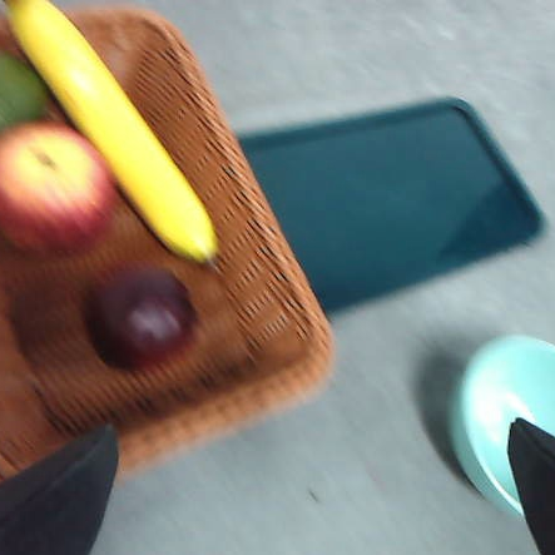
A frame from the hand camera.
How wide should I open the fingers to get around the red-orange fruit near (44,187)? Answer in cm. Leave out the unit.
6.8

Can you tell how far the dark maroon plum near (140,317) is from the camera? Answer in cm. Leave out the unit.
30.4

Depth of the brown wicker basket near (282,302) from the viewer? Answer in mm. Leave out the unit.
358

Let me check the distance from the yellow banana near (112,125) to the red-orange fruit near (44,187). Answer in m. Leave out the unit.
0.074

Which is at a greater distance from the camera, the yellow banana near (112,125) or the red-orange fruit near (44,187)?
yellow banana

